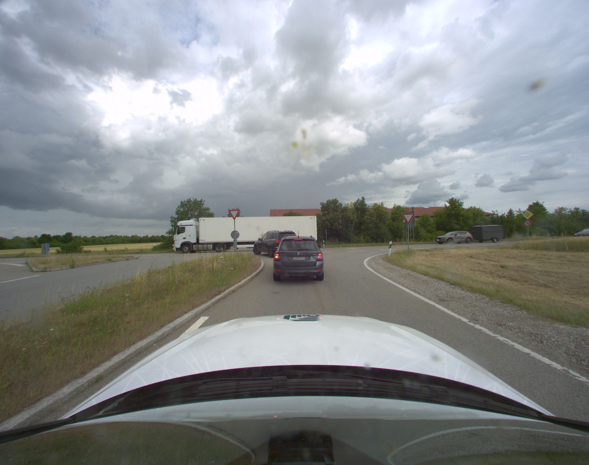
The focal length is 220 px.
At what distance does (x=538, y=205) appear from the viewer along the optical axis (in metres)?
50.4

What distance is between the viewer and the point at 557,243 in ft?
47.7

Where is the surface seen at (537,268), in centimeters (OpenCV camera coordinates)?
(916, 142, 844)

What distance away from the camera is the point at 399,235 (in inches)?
1520

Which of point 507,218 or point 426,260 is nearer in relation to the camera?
point 426,260

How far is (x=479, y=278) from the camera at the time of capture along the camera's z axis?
7.12 m

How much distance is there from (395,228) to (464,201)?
1535cm

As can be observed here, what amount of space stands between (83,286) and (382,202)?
4042 cm

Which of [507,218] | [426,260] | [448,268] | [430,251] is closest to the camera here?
[448,268]

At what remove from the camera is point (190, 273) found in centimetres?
789

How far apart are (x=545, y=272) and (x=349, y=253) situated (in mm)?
10320

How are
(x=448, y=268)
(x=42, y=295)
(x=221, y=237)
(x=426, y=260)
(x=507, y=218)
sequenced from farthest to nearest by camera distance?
(x=507, y=218)
(x=221, y=237)
(x=426, y=260)
(x=448, y=268)
(x=42, y=295)

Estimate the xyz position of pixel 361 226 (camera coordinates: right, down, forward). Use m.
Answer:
(11.90, -0.85, 41.66)

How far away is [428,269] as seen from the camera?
8.64m

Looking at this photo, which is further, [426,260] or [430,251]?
[430,251]

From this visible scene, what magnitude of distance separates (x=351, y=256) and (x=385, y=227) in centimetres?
2797

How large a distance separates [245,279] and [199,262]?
494 cm

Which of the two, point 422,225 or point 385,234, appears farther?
point 422,225

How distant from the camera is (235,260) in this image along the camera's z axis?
32.6 feet

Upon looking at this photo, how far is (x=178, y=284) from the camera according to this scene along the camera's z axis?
5.77 meters

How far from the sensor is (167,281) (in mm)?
6578

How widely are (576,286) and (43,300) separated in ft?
47.1

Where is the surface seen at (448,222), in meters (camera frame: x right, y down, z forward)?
(29.10, -1.65, 42.72)
